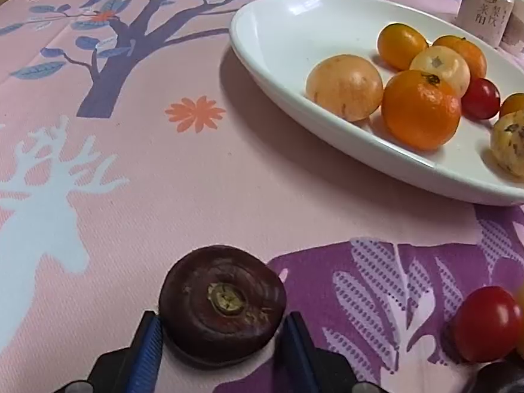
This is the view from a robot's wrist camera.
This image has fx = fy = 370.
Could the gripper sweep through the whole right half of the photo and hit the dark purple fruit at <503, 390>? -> Yes
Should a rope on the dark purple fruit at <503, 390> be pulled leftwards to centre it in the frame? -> Yes
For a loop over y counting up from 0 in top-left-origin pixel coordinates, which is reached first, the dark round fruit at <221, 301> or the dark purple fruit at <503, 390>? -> The dark round fruit
